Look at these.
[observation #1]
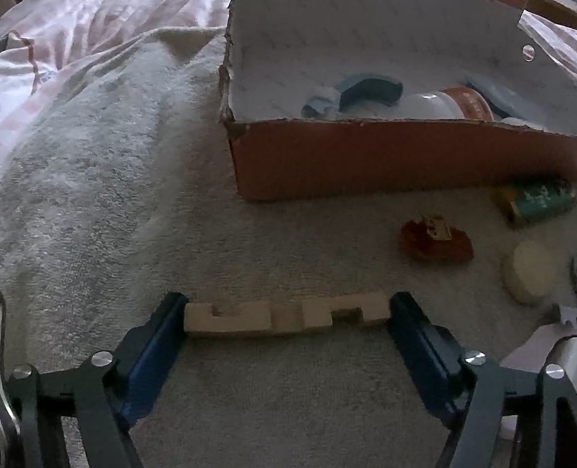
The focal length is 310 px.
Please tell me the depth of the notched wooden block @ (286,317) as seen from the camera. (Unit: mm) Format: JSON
{"answer_mm": 110}
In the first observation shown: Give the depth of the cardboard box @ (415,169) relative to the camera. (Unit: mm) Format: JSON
{"answer_mm": 131}
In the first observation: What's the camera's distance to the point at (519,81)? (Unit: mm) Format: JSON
{"answer_mm": 218}
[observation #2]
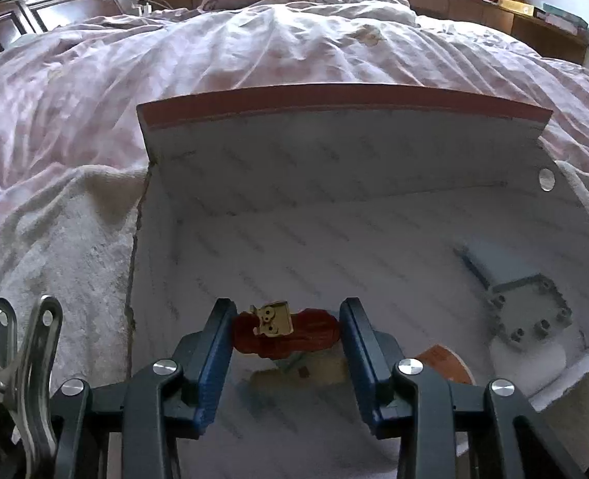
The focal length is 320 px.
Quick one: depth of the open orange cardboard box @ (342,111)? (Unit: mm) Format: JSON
{"answer_mm": 157}
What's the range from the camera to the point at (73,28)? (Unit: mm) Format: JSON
{"answer_mm": 438}
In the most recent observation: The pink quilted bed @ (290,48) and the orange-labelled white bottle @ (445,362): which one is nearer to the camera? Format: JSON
{"answer": "orange-labelled white bottle"}
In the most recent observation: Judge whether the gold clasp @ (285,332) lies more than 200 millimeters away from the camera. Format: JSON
{"answer": false}
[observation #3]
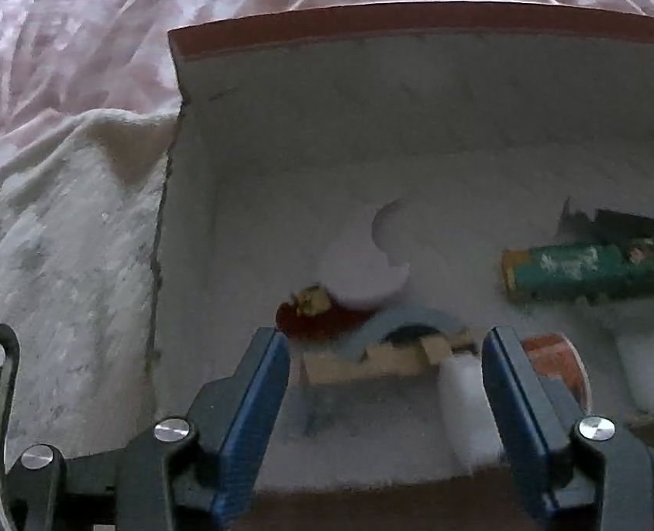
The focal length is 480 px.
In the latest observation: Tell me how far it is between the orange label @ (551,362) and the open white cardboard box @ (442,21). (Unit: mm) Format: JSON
{"answer_mm": 142}
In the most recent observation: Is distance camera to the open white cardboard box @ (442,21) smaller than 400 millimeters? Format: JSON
{"answer": true}
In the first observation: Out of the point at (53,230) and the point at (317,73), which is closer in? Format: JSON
{"answer": "point at (53,230)"}
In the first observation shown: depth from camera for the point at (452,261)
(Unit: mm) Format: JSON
{"answer_mm": 128}
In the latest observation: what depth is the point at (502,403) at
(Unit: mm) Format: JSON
{"answer_mm": 96}
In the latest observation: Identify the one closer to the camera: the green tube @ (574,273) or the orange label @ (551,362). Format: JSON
{"answer": "orange label"}
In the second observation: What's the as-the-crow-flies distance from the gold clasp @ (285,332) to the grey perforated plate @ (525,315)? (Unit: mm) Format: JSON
{"answer_mm": 138}
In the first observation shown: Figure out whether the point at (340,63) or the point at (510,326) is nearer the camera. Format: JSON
{"answer": "point at (510,326)"}
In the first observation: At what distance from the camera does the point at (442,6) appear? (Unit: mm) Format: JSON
{"answer_mm": 188}
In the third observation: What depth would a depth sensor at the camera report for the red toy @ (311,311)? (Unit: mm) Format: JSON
{"answer_mm": 183}
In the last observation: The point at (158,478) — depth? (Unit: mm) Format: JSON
{"answer_mm": 71}
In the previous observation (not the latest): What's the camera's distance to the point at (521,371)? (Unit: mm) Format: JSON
{"answer_mm": 129}
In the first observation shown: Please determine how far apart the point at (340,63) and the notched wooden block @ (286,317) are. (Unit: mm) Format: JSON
{"answer_mm": 195}
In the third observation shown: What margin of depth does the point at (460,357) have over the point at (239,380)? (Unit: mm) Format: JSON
{"answer_mm": 51}
